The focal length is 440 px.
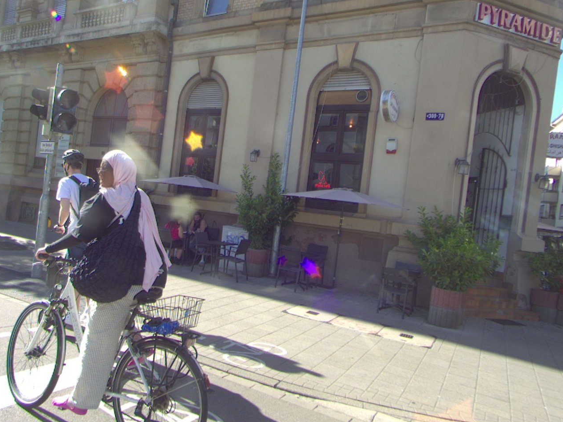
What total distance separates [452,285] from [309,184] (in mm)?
4263

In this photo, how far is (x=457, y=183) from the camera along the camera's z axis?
938 cm

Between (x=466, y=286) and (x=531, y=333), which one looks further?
(x=531, y=333)

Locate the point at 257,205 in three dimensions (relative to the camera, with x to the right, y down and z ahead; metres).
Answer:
(-0.60, -0.12, 10.52)

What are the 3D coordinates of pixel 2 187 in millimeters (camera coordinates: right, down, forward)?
(-10939, -866, 16110)

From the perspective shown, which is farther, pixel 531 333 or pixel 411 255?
pixel 411 255

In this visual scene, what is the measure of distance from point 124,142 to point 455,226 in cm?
976

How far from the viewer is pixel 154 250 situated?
8.66 ft

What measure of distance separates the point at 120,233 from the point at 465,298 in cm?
688

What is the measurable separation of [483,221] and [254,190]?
5.51 meters

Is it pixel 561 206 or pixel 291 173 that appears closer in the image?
pixel 291 173

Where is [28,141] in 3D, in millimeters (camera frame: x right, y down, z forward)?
(-9633, -2541, 15740)

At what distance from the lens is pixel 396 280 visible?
788cm

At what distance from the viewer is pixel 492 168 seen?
35.4 ft

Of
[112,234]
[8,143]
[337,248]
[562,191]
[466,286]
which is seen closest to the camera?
[112,234]

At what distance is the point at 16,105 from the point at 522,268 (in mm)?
17239

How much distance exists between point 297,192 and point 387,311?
3660 mm

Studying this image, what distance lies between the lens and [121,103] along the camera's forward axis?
1406cm

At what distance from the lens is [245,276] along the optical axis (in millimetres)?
10012

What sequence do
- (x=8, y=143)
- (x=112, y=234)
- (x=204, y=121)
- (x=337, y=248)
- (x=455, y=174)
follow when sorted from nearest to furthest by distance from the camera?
(x=112, y=234)
(x=455, y=174)
(x=337, y=248)
(x=204, y=121)
(x=8, y=143)

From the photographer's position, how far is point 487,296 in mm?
9843

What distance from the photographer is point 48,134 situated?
15.7m

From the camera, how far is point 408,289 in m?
7.84
